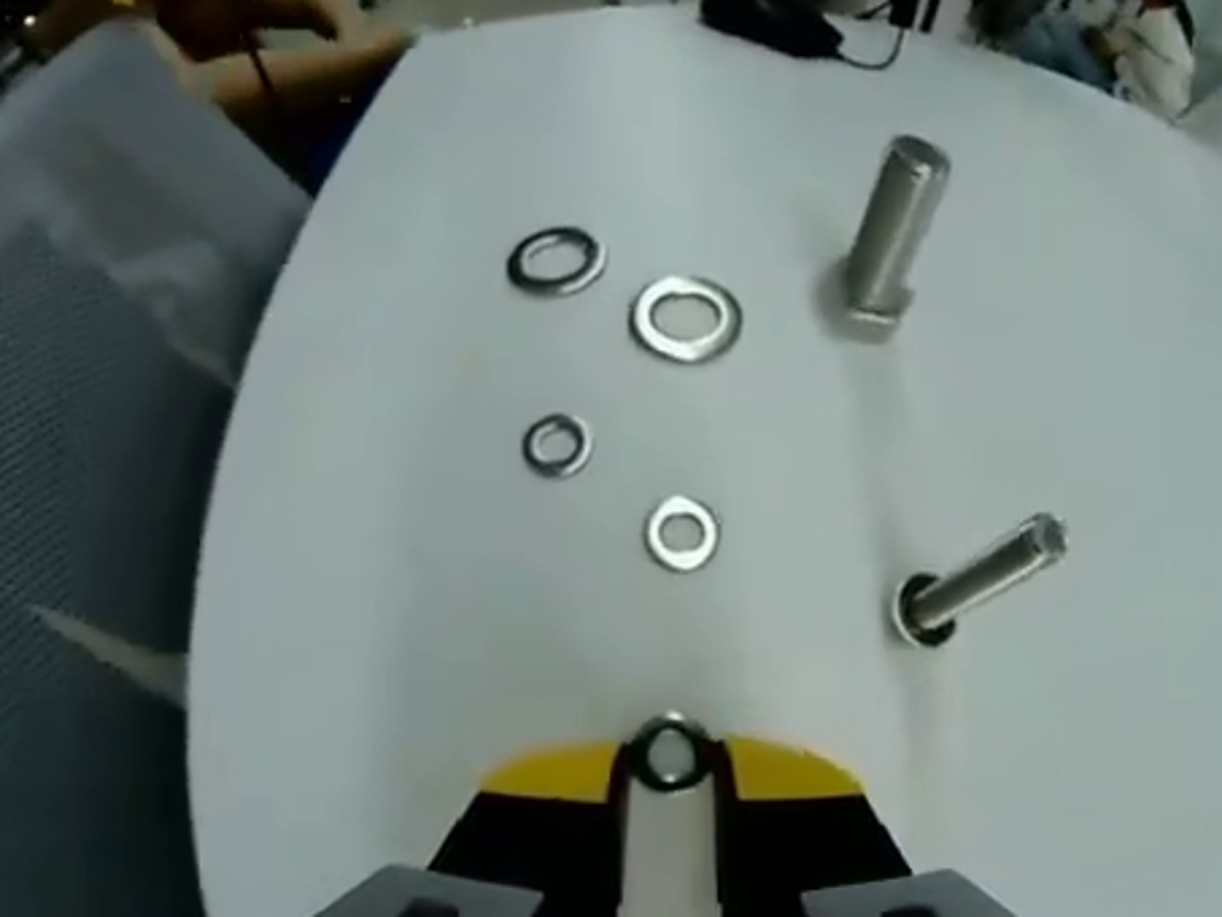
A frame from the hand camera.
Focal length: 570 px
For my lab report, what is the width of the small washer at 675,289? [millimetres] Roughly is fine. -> 35 millimeters
